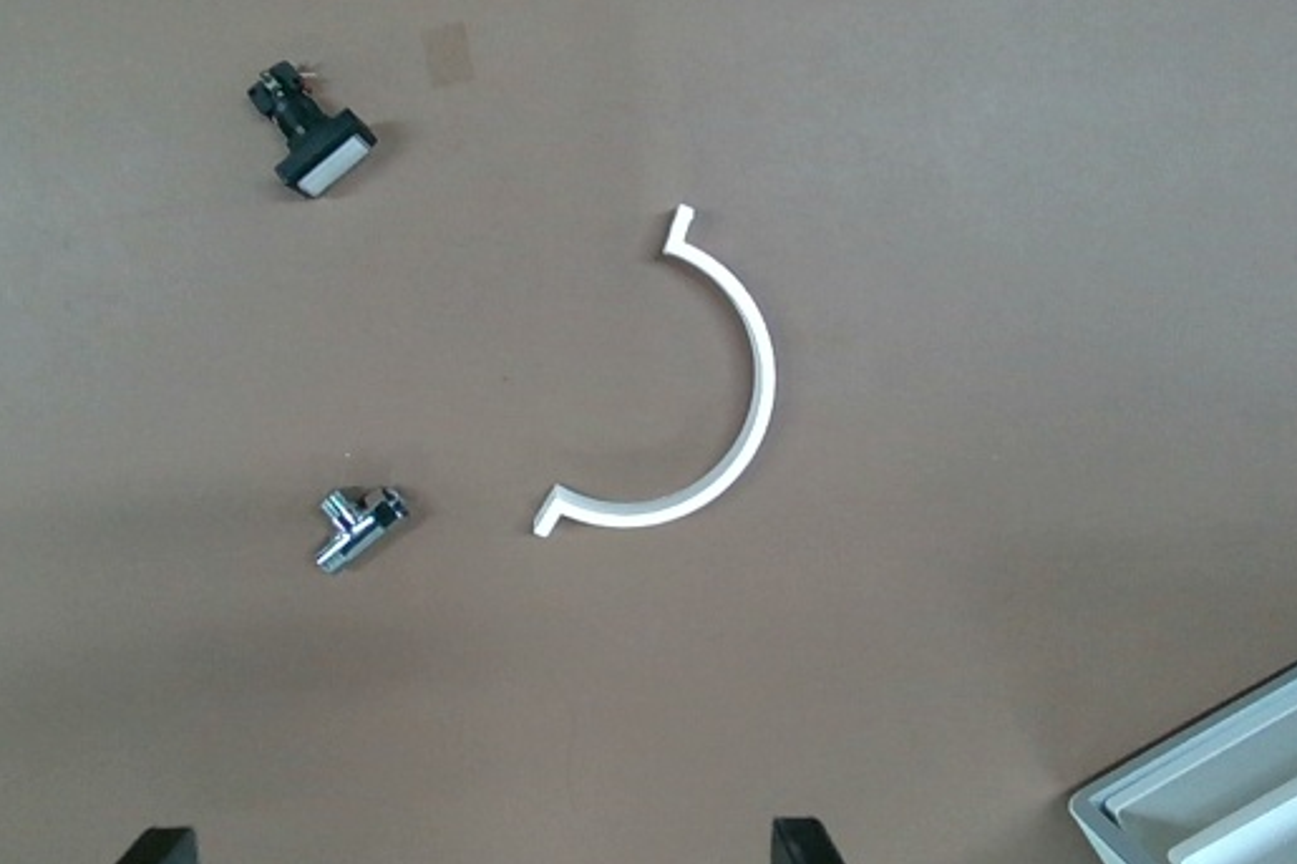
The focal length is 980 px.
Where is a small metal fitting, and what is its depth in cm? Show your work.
Location: (353, 527)
Opposite edges: (330, 492), (370, 544)
Apparent size = √((370 − 330)² + (544 − 492)²) = 66 px
Actual size ≈ 3.7 cm
Distance from the camera = focal length × actual size / apparent size = 980 × 3.7 / 66 = 54.9 cm
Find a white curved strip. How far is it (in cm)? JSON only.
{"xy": [764, 386], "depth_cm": 53.5}
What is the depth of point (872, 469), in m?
0.55
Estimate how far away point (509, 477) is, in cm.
56.0
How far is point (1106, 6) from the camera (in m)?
0.51
